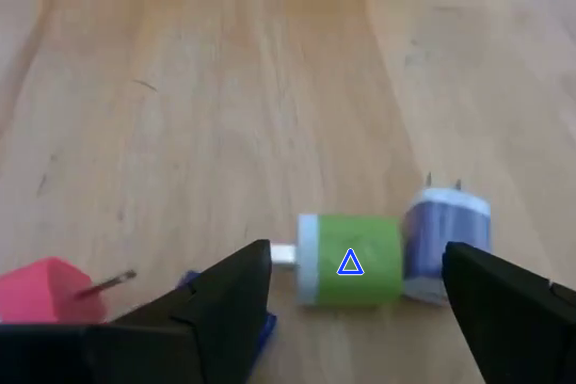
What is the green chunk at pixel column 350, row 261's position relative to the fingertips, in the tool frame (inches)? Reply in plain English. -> 0.1 inches left, 0.1 inches down and 0.1 inches back in the gripper frame.
